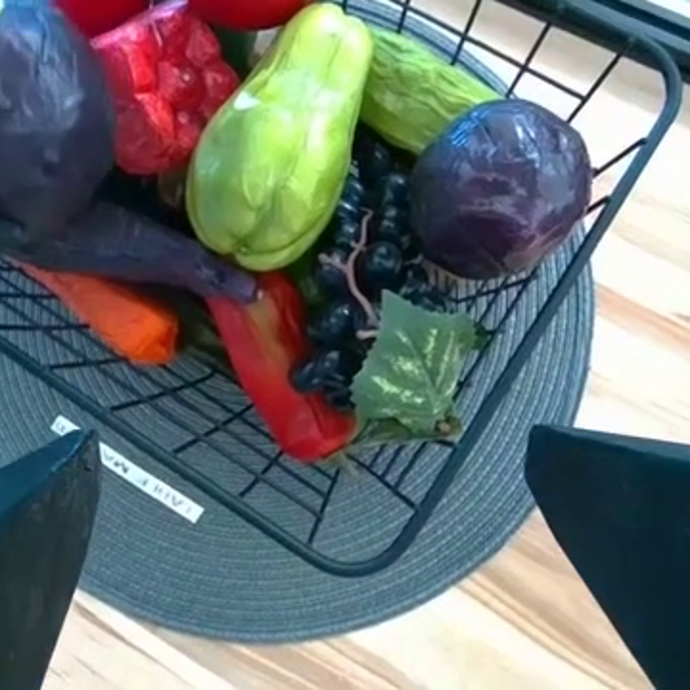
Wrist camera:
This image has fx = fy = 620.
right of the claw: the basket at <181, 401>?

no

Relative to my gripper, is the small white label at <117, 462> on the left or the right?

left

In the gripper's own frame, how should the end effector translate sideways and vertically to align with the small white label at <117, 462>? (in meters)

left by 0.088 meters, down by 0.127 meters

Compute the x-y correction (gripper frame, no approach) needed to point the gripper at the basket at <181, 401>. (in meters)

left by 0.052 meters, down by 0.095 meters

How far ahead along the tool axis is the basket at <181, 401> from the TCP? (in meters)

0.218 meters

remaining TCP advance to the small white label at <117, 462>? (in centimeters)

20.6 centimeters

